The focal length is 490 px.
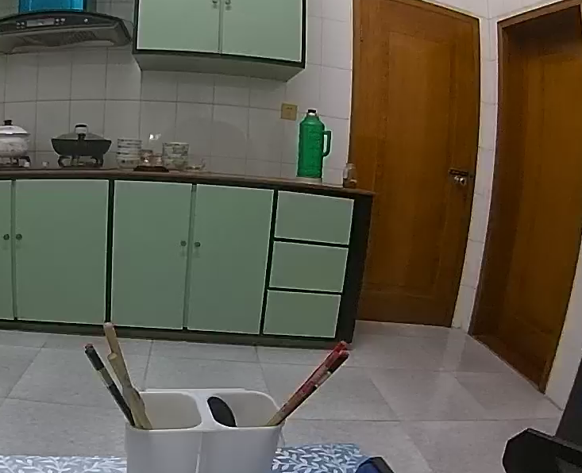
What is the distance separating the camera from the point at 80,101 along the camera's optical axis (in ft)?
8.098

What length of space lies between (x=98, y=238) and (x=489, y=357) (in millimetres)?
2241

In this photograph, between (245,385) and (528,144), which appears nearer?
(245,385)

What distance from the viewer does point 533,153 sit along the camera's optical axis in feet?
9.007

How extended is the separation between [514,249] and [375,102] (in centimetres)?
123.3

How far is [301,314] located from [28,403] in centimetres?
132.3

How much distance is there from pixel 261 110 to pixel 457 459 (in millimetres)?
2009

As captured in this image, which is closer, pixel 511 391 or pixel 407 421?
pixel 407 421

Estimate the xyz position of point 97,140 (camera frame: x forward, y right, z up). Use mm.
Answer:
(2240, -922, 501)

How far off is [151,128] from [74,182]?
2.248 ft

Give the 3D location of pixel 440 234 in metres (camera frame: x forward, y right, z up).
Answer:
(3.042, 0.967, 0.041)

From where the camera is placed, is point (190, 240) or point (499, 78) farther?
point (499, 78)

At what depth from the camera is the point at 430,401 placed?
6.485 feet

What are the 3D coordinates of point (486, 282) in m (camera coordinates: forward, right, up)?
(2.980, 1.282, -0.243)

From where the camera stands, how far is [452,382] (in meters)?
2.217

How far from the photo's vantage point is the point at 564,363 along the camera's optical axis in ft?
6.985

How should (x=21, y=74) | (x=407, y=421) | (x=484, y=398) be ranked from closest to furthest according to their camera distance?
1. (x=407, y=421)
2. (x=484, y=398)
3. (x=21, y=74)

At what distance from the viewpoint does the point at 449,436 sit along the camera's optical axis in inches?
66.85

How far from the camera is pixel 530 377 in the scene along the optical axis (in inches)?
93.95

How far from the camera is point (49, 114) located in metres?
2.439

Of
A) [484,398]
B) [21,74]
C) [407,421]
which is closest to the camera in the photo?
[407,421]

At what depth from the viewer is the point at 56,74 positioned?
95.08 inches

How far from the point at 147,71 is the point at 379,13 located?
142.7cm
